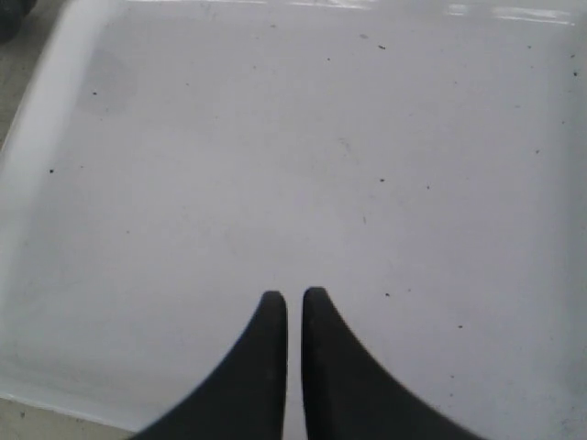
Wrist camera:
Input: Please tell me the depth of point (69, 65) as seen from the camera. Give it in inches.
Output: 8.5 in
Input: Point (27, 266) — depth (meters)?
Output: 0.190 m
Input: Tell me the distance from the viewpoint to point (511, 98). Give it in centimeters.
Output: 19.1 cm
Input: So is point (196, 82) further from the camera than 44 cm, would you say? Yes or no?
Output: no
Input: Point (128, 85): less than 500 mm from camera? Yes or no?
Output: yes
